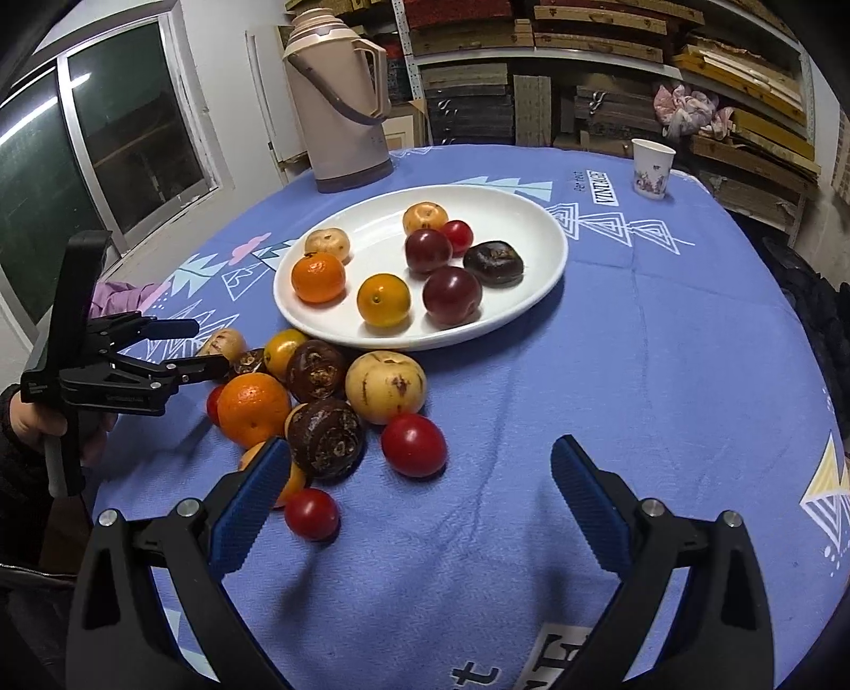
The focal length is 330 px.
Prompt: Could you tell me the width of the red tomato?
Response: Roughly 1.2 inches

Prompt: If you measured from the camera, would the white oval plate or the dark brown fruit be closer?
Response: The dark brown fruit

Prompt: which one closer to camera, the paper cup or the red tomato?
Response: The red tomato

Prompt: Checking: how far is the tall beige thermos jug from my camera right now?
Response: Roughly 16.0 inches

